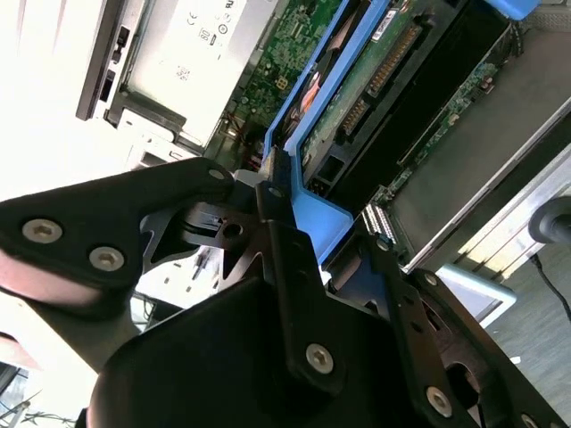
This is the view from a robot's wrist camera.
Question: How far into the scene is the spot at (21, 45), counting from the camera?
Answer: 40.9 centimetres

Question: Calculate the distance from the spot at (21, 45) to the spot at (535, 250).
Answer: 76.6 centimetres

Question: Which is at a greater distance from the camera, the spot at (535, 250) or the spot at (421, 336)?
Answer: The spot at (535, 250)

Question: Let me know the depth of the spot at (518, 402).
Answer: 8.3 centimetres

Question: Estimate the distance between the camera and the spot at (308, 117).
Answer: 16.3 centimetres

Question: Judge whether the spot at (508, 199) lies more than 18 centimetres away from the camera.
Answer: Yes

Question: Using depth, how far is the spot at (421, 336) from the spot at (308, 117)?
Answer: 11.0 centimetres

